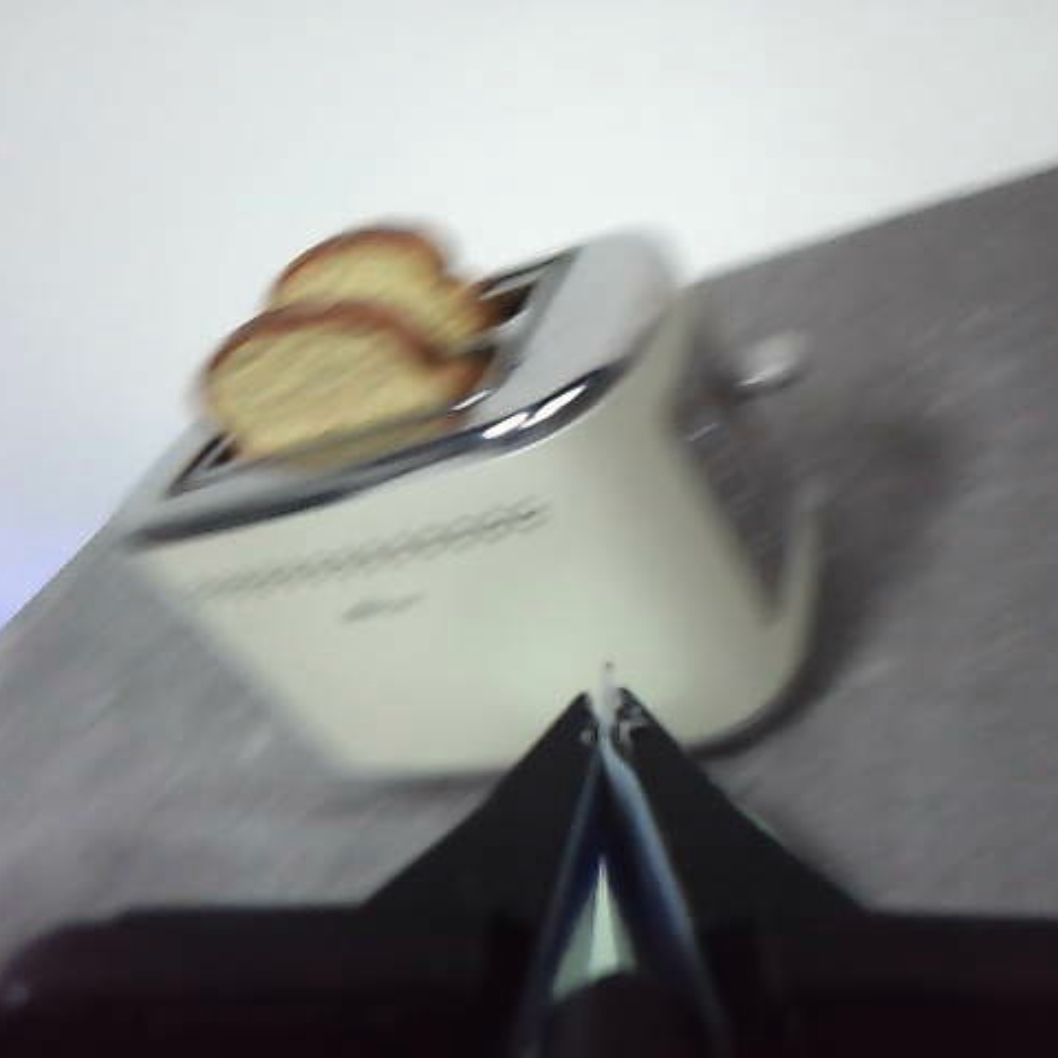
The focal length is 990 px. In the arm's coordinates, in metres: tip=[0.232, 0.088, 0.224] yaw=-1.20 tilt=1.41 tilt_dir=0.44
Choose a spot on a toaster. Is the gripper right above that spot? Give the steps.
Toaster: pixel (455, 574)
Going straight down, the gripper lands: below the picture
Error right in the picture ~ -0.093 m
Error up in the picture ~ 0.196 m
Picture right, in the arm's axes = (cos(yaw), sin(yaw)) = (cos(-1.20), sin(-1.20)) = (0.362, -0.932)
Picture up, in the arm's axes = (-sin(yaw), cos(yaw)) = (0.932, 0.362)
Move = error right * picture right + error up * picture up = -0.093 * (0.362, -0.932) + 0.196 * (0.932, 0.362) = (0.149, 0.158) m
New position = tip + move = (0.232, 0.088) + (0.149, 0.158) = (0.381, 0.246) m
Length of the move = sqrt(0.149**2 + 0.158**2) = 0.217 m
Lined up (within 0.02 m)? 0.217 >= 0.02, so no
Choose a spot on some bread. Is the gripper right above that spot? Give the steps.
Bread: pixel (322, 373)
Going straight down, the gripper lands: below the picture
Error right in the picture ~ -0.112 m
Error up in the picture ~ 0.233 m
Picture right, in the arm's axes = (cos(yaw), sin(yaw)) = (cos(-1.20), sin(-1.20)) = (0.362, -0.932)
Picture up, in the arm's axes = (-sin(yaw), cos(yaw)) = (0.932, 0.362)
Move = error right * picture right + error up * picture up = -0.112 * (0.362, -0.932) + 0.233 * (0.932, 0.362) = (0.177, 0.189) m
New position = tip + move = (0.232, 0.088) + (0.177, 0.189) = (0.409, 0.277) m
Length of the move = sqrt(0.177**2 + 0.189**2) = 0.259 m
Lined up (within 0.02 m)? 0.259 >= 0.02, so no
